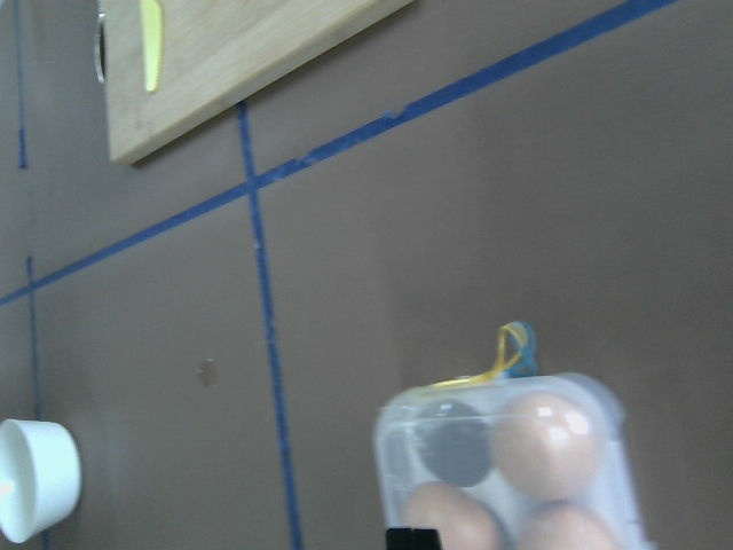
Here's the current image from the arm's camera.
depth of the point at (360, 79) 0.338m
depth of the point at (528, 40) 0.273m
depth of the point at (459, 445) 0.254m
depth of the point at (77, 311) 0.560m
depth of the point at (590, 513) 0.209m
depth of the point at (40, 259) 0.620m
